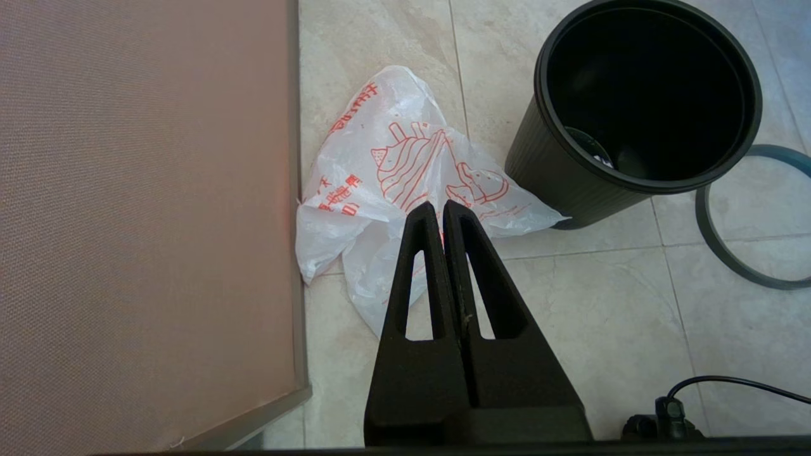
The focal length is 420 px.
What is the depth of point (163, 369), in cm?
31.8
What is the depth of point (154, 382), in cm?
30.7
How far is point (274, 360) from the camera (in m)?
0.523
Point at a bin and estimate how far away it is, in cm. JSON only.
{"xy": [640, 107], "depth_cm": 63.3}
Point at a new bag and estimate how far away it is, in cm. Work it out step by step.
Pixel: (405, 190)
Endpoints: (345, 279), (474, 142)
Apparent span = sqrt((474 - 345)^2 + (279 - 142)^2) = 188 px
True span ≈ 29.0 cm
Distance from the camera = focal length * true span / apparent span = 420 * 29.0 / 188 = 64.8 cm
